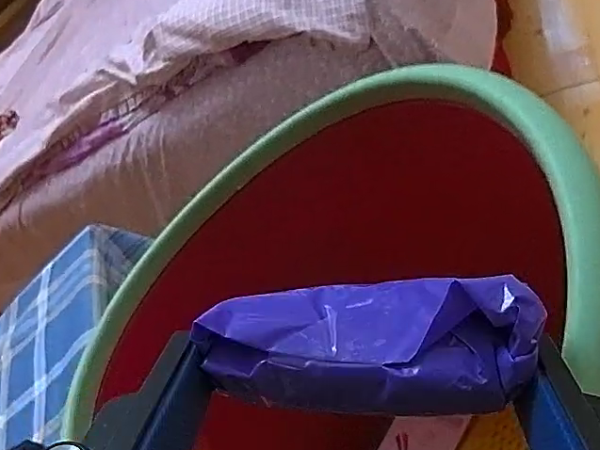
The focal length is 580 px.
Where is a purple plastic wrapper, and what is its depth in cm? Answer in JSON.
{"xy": [416, 344], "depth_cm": 10.5}
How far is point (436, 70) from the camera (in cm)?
22.5
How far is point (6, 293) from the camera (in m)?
1.401
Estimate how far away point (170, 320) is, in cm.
28.8
